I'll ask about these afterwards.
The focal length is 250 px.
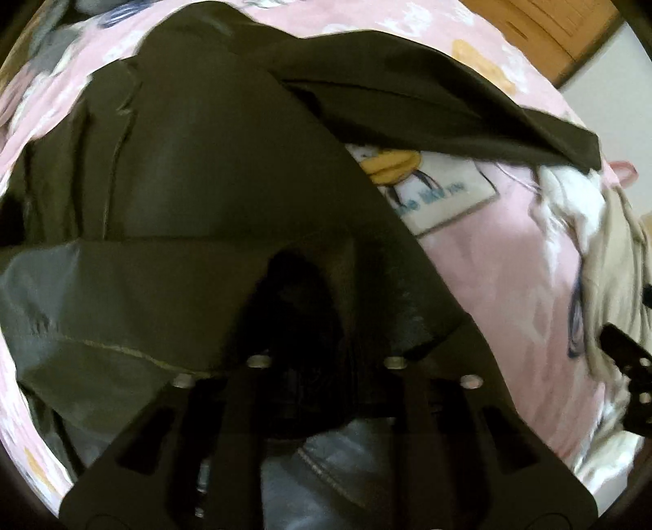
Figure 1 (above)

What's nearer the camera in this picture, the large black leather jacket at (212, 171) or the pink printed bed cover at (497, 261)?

the large black leather jacket

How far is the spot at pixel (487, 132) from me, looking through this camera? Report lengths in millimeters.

approx. 227 mm

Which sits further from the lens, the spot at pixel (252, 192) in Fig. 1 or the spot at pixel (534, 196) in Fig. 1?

the spot at pixel (534, 196) in Fig. 1

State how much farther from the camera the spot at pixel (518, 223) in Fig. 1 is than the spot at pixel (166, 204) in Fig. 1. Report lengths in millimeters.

approx. 60 mm

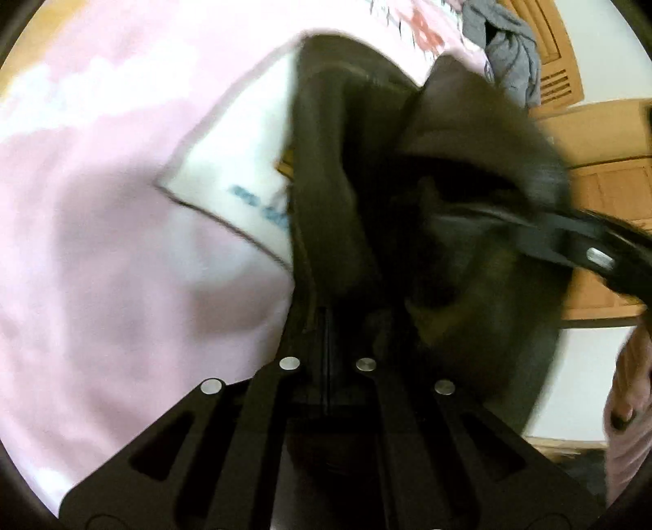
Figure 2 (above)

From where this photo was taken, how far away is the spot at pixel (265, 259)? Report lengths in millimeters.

approx. 149 mm

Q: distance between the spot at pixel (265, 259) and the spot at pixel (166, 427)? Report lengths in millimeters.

approx. 111 mm

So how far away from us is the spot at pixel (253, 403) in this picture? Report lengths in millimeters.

approx. 65 mm

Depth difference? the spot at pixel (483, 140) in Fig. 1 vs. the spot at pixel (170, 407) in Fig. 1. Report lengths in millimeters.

approx. 171 mm

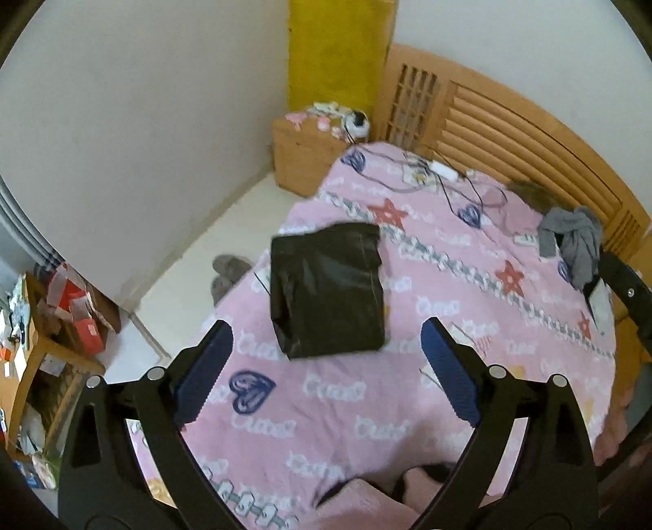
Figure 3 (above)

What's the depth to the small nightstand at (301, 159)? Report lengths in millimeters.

approx. 1250 mm

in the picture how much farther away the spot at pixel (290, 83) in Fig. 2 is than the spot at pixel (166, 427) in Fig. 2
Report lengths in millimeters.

approx. 114 mm

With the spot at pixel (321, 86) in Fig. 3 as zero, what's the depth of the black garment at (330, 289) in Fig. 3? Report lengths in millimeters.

approx. -515 mm

